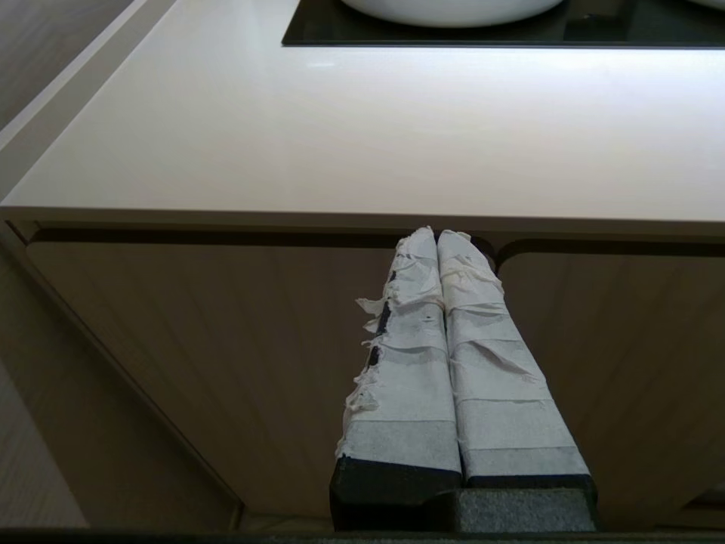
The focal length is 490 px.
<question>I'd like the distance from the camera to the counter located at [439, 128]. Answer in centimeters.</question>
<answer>45.2 cm.</answer>
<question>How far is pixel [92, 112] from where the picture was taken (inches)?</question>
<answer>19.7 in.</answer>
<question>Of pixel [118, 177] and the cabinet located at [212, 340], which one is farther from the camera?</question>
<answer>The cabinet located at [212, 340].</answer>
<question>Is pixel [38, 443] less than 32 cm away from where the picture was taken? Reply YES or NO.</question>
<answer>NO.</answer>
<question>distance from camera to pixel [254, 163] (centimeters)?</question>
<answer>43.9 cm.</answer>
